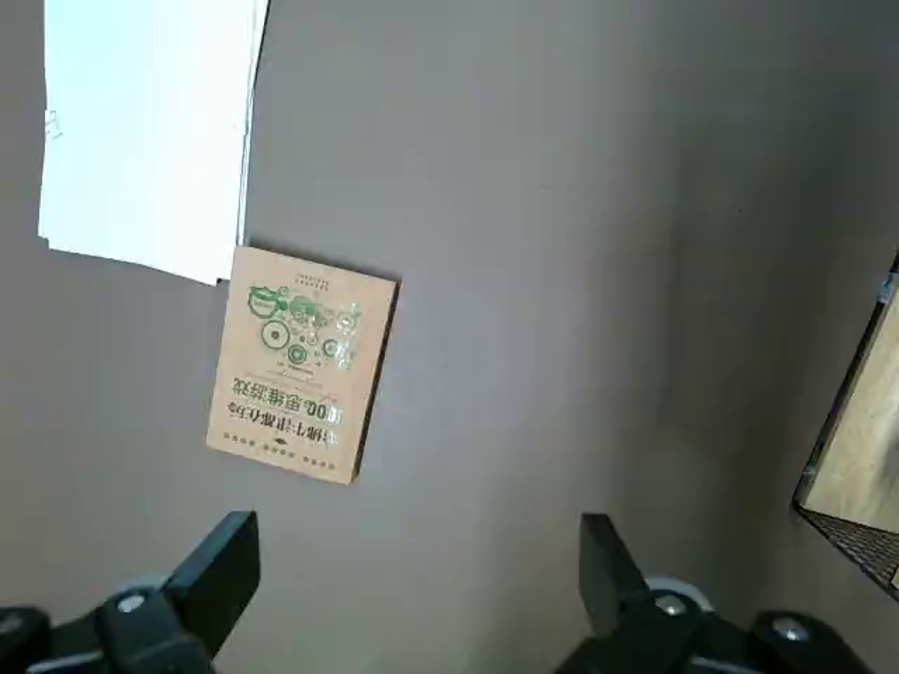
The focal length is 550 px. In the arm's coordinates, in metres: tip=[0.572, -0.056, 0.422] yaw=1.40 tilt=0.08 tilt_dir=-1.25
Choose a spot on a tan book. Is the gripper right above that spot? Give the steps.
Tan book: pixel (304, 336)
Where the gripper would land: (481, 326)
Offset right in the image ~ -0.186 m
Offset up in the image ~ -0.011 m
Image right, in the arm's axes = (cos(yaw), sin(yaw)) = (cos(1.40), sin(1.40)) = (0.170, 0.985)
Image up, in the arm's axes = (-sin(yaw), cos(yaw)) = (-0.985, 0.170)
Move = offset right * image right + offset up * image up = -0.186 * (0.170, 0.985) + (-0.011) * (-0.985, 0.170) = (-0.021, -0.185) m
New position = tip + move = (0.572, -0.056) + (-0.021, -0.185) = (0.551, -0.241) m
Length of the move = sqrt((-0.021)**2 + (-0.185)**2) = 0.186 m
Lined up (within 0.02 m)? 0.186 >= 0.02, so no
